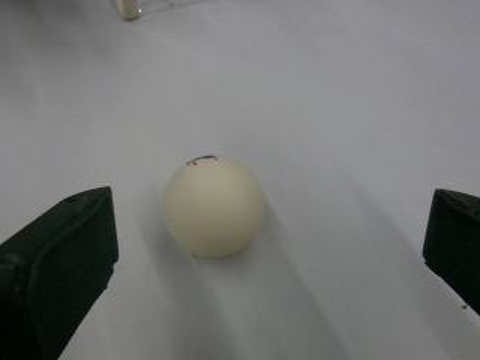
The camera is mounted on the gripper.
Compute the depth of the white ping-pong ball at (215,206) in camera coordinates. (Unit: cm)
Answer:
~11.3cm.
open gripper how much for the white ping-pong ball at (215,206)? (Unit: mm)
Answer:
~39mm.
